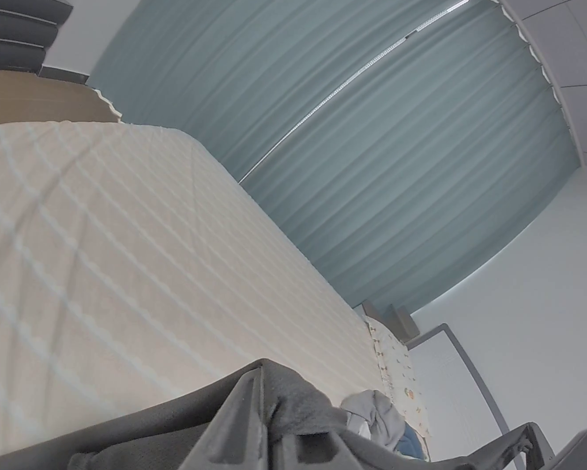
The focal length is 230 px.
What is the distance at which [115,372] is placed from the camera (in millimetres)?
212

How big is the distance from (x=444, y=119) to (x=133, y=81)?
7.234 feet

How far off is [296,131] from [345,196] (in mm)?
523

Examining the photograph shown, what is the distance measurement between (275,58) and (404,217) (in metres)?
1.336

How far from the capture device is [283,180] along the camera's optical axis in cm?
150.8

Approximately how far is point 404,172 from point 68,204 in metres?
1.647

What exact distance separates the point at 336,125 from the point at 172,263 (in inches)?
51.57

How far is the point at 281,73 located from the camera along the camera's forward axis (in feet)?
4.230

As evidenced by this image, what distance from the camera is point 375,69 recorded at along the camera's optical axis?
1246 millimetres

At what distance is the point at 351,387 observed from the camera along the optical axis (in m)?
0.705

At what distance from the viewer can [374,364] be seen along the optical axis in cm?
106.1

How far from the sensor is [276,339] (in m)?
0.561

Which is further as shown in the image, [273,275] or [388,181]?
[388,181]

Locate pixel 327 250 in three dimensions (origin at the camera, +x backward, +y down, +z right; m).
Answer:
(-1.643, 0.107, 0.243)

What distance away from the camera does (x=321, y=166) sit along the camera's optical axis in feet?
4.808

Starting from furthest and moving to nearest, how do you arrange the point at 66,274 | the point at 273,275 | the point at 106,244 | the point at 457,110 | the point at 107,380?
the point at 457,110 > the point at 273,275 > the point at 106,244 > the point at 66,274 > the point at 107,380

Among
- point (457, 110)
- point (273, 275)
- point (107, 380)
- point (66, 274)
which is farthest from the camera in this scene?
point (457, 110)

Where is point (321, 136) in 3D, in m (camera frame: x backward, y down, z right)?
(-1.407, -0.621, 0.180)

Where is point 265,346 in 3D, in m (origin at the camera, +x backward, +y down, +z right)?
(-0.507, 0.267, -0.064)

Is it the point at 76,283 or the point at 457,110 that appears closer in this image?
the point at 76,283

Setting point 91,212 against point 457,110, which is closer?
point 91,212

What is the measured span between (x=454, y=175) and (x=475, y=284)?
2.762ft

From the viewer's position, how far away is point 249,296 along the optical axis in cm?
59.3
